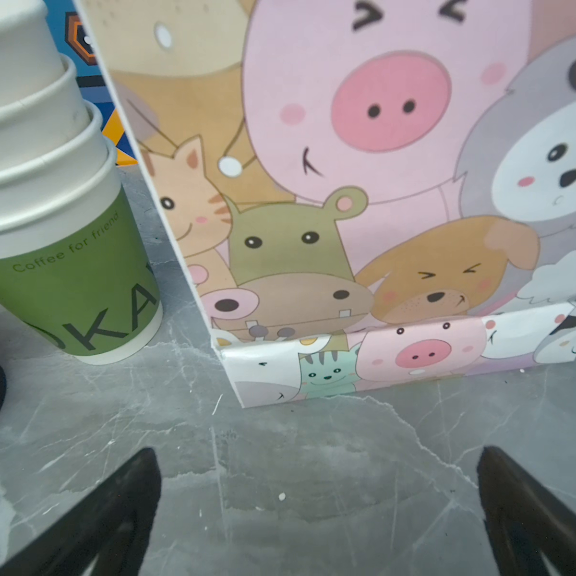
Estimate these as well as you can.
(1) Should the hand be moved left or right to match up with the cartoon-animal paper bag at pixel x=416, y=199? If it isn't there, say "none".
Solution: Right
